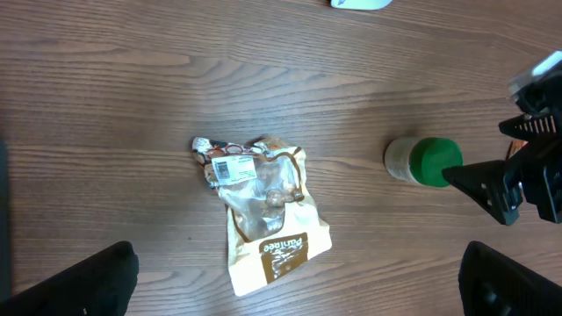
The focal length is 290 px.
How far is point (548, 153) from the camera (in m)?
0.241
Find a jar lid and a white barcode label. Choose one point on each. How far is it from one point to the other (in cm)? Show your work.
Jar lid: at (435, 154), depth: about 36.2 cm
White barcode label: at (234, 168), depth: about 34.7 cm
Offset across the image: about 25.4 cm
Depth offset = 36.2 - 34.7 = 1.5 cm
Straight-line distance = sqrt(offset across the image^2 + depth offset^2) = sqrt(25.4^2 + 1.5^2) = 25.4 cm
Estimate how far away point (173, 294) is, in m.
0.385
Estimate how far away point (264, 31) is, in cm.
38.3
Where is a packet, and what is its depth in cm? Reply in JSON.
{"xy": [277, 231], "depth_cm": 37.0}
